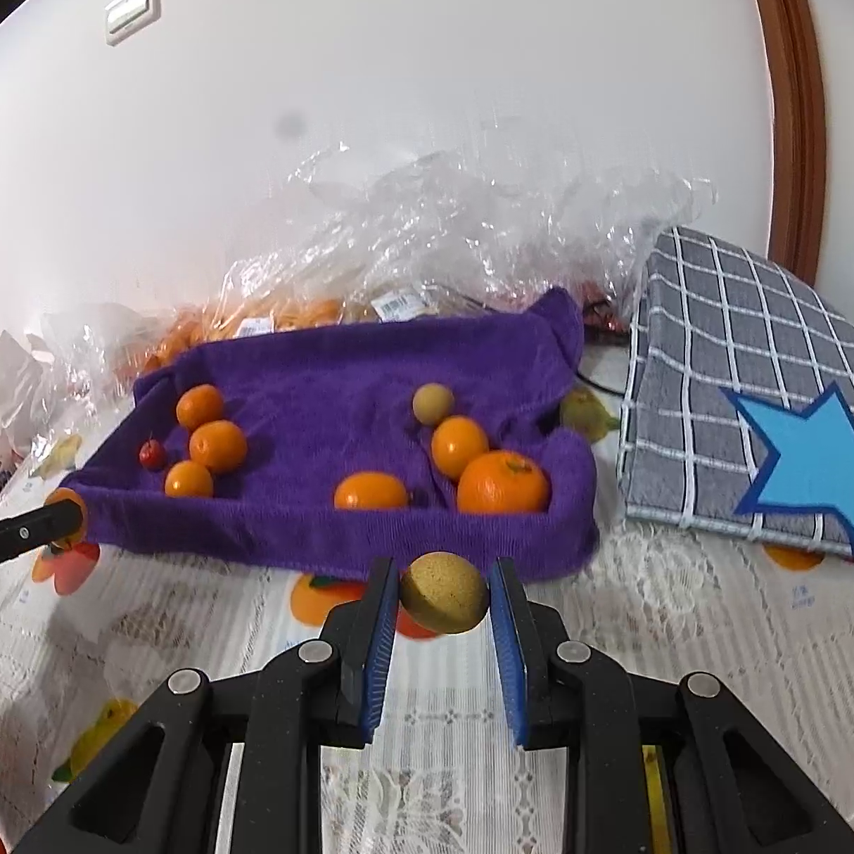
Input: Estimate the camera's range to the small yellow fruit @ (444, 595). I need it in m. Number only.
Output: 0.109
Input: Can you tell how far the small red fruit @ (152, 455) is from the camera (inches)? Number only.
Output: 10.7
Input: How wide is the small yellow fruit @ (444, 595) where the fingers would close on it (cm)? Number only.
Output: 2.4
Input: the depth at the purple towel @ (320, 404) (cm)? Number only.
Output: 31.7
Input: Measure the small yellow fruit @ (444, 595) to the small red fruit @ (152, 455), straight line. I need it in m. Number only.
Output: 0.275
